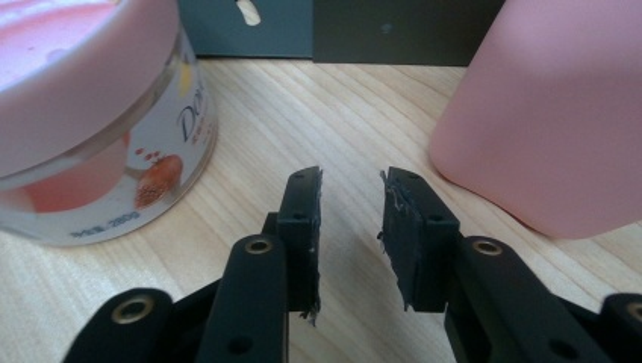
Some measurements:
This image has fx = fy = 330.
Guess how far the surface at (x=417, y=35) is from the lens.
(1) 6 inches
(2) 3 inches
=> (1)
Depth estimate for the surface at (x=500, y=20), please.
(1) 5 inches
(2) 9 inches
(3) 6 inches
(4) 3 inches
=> (4)
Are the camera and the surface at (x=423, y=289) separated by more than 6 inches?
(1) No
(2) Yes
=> (1)
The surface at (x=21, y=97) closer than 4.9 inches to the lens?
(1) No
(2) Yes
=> (2)
